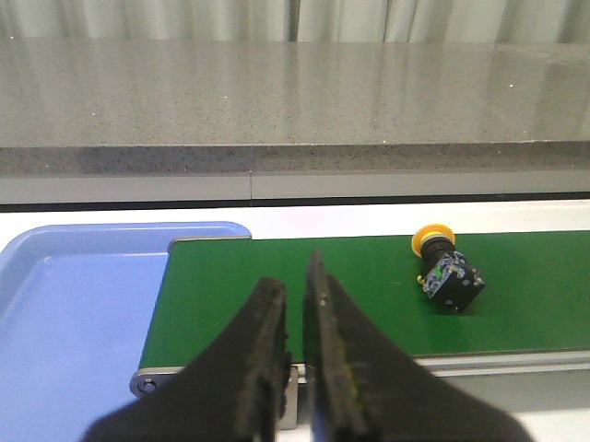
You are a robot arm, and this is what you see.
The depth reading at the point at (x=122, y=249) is 20.4 inches.
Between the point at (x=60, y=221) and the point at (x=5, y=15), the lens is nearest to the point at (x=60, y=221).
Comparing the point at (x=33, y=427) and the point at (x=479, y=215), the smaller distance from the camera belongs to the point at (x=33, y=427).
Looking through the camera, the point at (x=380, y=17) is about 45.1 inches away.
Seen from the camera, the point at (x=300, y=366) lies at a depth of 12.9 inches.
